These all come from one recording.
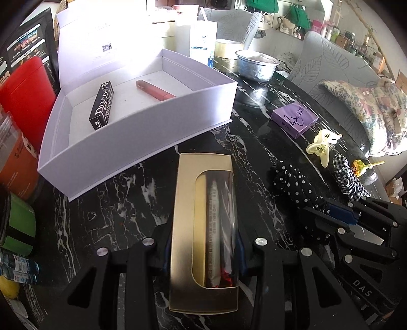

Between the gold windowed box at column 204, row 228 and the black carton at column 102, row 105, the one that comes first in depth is the gold windowed box.
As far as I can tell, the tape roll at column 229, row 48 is 0.343 metres from the camera.
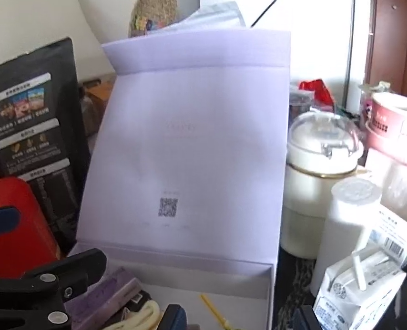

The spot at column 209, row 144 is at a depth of 0.308 metres.
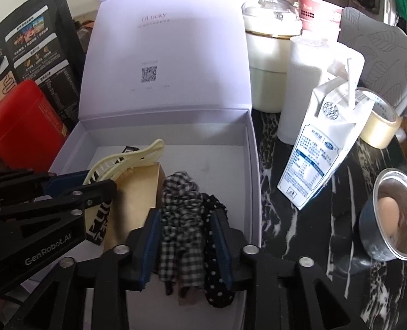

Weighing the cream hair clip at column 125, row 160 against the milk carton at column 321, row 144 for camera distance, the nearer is the milk carton.
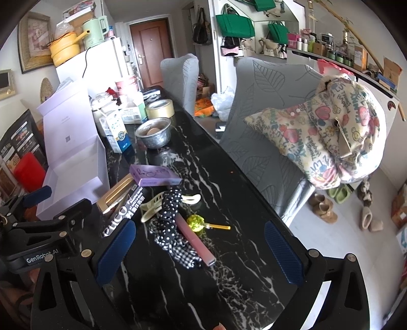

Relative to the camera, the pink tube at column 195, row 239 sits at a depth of 0.202 metres.
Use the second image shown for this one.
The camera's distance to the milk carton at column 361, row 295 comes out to 0.146 metres.
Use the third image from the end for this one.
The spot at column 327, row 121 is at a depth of 0.284 metres.
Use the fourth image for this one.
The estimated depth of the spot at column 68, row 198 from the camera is 0.249 metres.
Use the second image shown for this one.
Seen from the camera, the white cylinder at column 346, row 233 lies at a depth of 0.225 metres.
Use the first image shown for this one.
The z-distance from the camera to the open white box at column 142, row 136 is 0.136 metres.
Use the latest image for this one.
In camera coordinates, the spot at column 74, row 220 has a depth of 0.107 metres.
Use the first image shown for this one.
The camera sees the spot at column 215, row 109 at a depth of 0.165 metres.
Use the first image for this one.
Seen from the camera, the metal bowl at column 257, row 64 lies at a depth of 0.236 metres.
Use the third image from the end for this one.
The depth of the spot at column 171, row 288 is 0.303 metres.
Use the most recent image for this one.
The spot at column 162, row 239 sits 0.192 metres from the camera.
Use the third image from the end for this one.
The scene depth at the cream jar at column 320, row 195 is 0.272 metres.
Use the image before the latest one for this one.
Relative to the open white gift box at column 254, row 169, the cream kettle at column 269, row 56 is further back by 0.034 metres.
